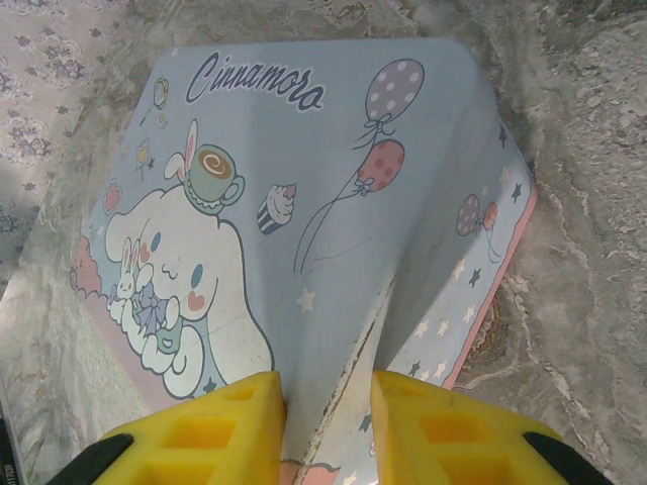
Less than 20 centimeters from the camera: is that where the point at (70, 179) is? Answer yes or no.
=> no
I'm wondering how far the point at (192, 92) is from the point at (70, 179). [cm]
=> 41.0 centimeters
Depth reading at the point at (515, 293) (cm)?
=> 13.7 centimeters
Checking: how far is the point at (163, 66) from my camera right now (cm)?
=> 18.5 centimeters
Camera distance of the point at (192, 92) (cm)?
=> 15.8 centimeters
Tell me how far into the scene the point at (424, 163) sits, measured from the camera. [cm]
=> 8.5 centimeters
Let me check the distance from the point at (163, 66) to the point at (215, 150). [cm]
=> 8.1 centimeters
